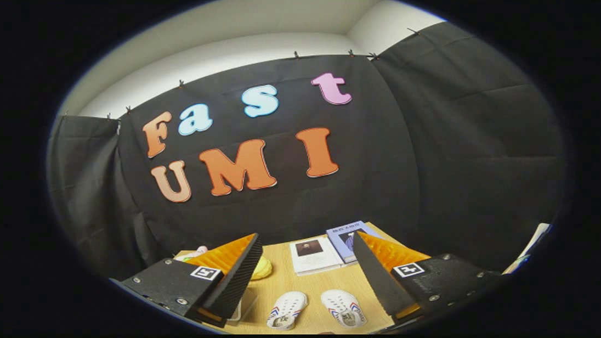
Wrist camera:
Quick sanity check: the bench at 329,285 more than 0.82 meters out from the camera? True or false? false
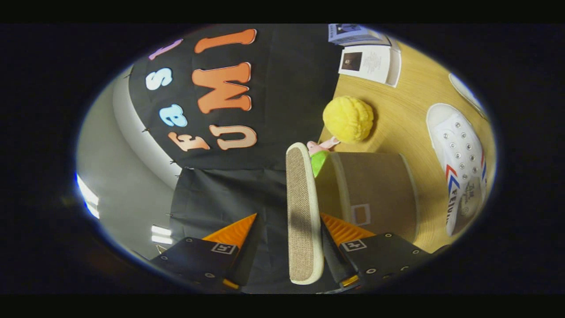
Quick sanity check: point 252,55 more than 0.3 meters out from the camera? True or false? true
